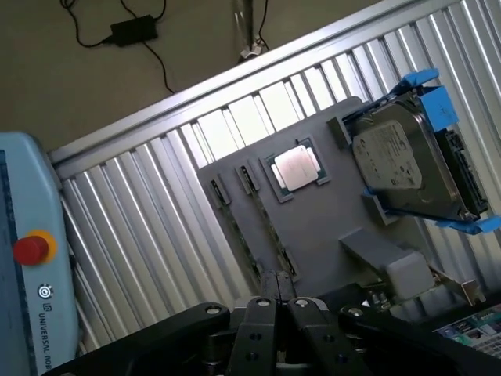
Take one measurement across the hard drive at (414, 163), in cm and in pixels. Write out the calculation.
Real span ≈ 10.2 cm
Edges: (384, 102), (442, 219)
Span in the image = sqrt((442 - 384)^2 + (219 - 102)^2) = 131 px
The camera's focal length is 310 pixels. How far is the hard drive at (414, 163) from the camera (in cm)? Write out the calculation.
Distance = focal length * real span / span in the image = 310 * 10.2 / 131 = 24.1 cm
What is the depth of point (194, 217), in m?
0.36
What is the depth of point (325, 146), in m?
0.35
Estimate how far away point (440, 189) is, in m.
0.22
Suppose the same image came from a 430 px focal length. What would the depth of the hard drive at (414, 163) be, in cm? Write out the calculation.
Distance = focal length * real span / span in the image = 430 * 10.2 / 131 = 33.5 cm
